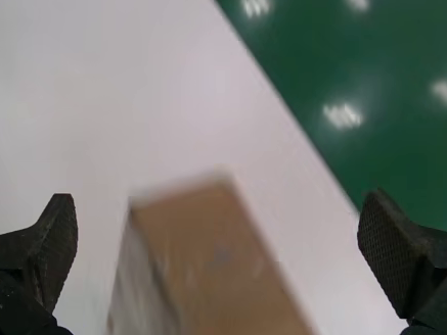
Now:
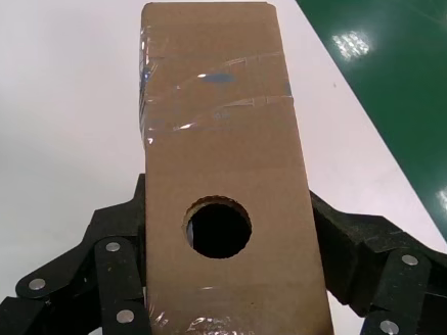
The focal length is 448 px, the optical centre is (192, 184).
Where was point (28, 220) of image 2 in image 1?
hidden
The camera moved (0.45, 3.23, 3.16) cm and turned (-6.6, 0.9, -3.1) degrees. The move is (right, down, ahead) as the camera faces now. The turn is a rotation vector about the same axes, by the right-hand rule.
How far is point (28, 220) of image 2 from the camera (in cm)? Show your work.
In image 1: hidden, so can't triangulate
Estimated depth ≈ 31.9 cm
